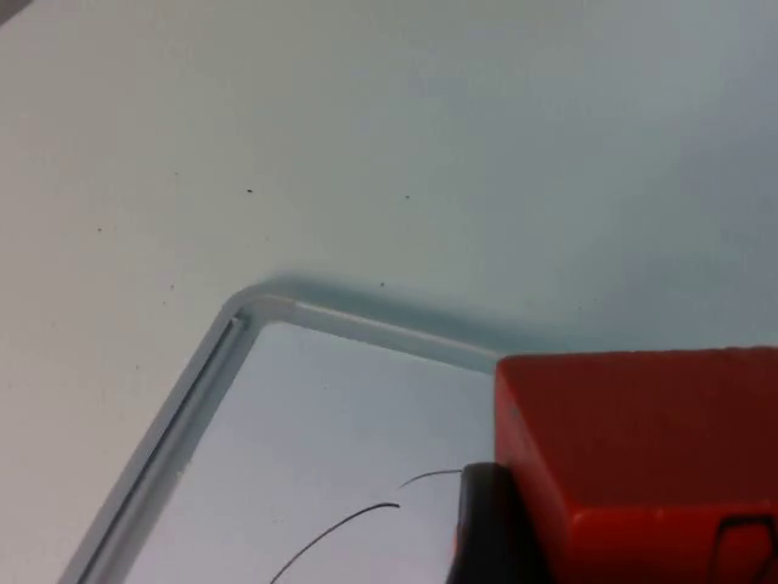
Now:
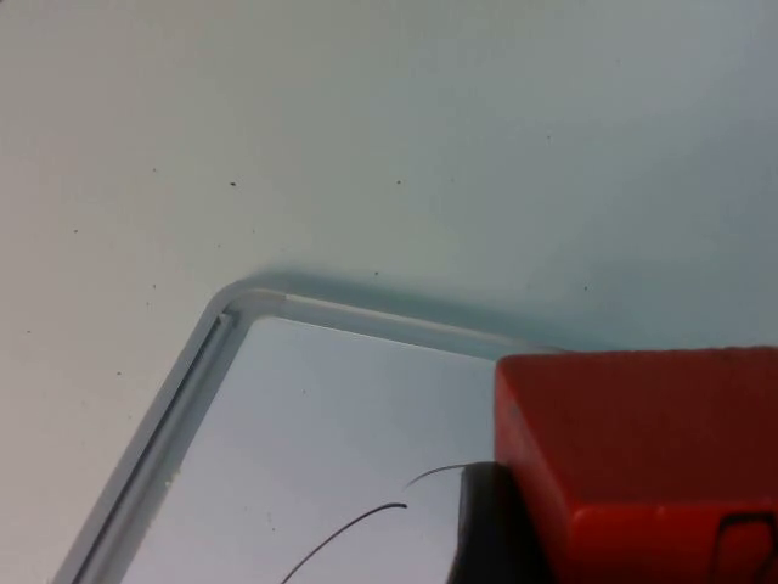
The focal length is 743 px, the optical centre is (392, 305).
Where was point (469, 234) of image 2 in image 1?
[473, 249]
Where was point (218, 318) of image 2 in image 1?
[230, 321]
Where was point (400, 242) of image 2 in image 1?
[406, 255]
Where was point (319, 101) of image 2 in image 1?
[334, 114]
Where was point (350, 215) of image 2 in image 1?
[360, 227]
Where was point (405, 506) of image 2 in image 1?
[398, 506]
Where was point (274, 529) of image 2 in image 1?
[274, 524]
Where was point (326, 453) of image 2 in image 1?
[326, 454]
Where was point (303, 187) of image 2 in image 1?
[316, 198]
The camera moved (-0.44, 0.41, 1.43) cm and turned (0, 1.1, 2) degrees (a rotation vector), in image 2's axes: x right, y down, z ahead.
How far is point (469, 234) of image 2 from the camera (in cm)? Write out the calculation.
Match in image 1: (473, 249)
Lens distortion: small
Without the rotation = (473, 249) rotated by (0, -1.1, -2) degrees = (457, 247)
Disparity in y = 247 - 234 = 13 px
Pixels from centre = 247 - 305 = -58 px
Depth = (focal length * move down - pixels from centre * move ahead) / disparity = (743 * 0.41 - (-58) * 1.43) / 13 = (304.63 - (-82.94)) / 13 = 387.57 / 13 = 29.8 cm
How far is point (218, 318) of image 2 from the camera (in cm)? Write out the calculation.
Match in image 1: (230, 321)
Lens distortion: small
Without the rotation = (230, 321) rotated by (0, -1.1, -2) degrees = (216, 327)
Disparity in y = 327 - 318 = 9 px, too small to triangulate
Estimated depth: about 27.0 cm
